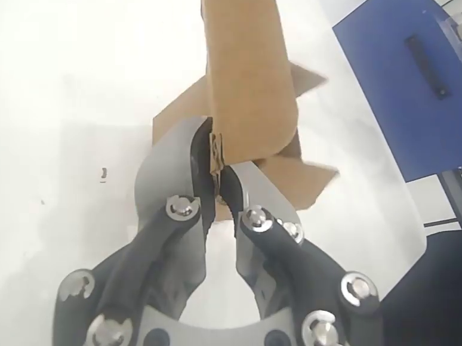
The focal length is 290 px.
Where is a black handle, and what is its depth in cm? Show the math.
Pixel: (413, 44)
Edge pixels: (409, 37), (444, 97)
Size in pixels = sqrt((444 - 409)^2 + (97 - 37)^2) = 69 px
True size ≈ 13.5 cm
Distance from the camera = focal length * true size / size in pixels = 290 * 13.5 / 69 = 56.7 cm
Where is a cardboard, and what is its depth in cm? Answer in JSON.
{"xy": [249, 87], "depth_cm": 9.4}
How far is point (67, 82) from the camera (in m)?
0.221
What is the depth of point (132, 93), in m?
0.252
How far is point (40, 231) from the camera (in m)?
0.172
